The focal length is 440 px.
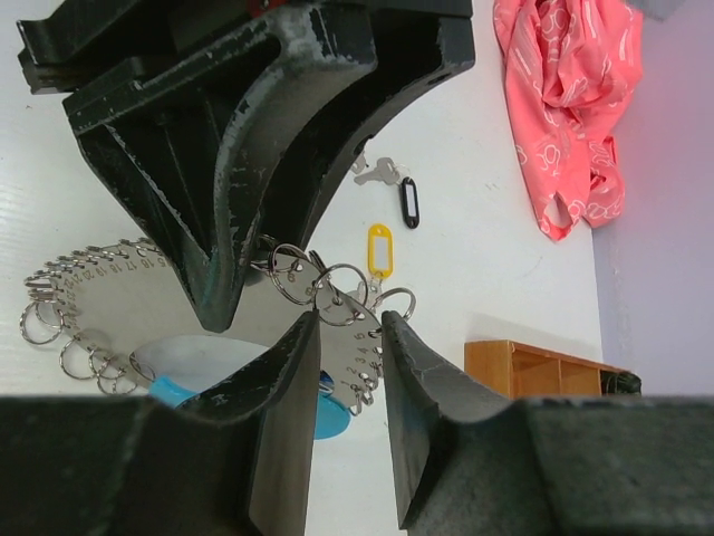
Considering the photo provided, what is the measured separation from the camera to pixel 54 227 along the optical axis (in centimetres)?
23.2

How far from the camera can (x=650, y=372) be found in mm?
561

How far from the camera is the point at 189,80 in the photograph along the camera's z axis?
8.7cm

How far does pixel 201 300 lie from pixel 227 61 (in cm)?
9.3

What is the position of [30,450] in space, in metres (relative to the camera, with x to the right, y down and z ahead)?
(-0.024, 0.013, 0.031)

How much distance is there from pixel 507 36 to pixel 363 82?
21.77 inches

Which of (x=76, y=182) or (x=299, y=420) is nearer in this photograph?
(x=299, y=420)

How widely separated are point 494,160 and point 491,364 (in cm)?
25.3

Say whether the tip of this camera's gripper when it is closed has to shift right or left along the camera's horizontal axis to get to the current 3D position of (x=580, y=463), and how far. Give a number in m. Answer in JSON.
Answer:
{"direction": "right", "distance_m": 0.018}

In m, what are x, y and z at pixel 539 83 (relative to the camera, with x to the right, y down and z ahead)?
(0.226, -0.230, 0.535)

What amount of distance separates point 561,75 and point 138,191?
21.06 inches

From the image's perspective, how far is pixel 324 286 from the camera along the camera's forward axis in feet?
0.495

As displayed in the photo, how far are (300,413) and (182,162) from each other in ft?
0.259

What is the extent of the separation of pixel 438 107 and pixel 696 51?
17.50 inches

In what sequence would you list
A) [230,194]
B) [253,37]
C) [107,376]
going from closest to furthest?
[253,37]
[230,194]
[107,376]

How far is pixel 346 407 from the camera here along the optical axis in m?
0.194

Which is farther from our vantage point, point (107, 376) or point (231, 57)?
point (107, 376)

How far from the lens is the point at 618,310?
0.610 metres

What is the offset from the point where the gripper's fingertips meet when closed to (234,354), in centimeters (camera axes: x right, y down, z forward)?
(-7.7, 3.8, 13.0)

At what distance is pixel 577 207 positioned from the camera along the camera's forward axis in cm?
55.3

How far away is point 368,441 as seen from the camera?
33.1 centimetres

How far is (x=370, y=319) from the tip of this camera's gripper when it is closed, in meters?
0.014

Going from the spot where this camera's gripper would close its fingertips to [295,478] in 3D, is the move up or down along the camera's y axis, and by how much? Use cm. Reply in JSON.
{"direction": "down", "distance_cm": 2.3}

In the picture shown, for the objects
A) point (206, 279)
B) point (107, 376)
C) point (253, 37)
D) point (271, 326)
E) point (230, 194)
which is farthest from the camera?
point (107, 376)

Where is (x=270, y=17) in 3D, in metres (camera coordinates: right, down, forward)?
(-0.014, -0.041, 0.070)

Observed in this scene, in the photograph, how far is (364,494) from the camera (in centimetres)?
31.9
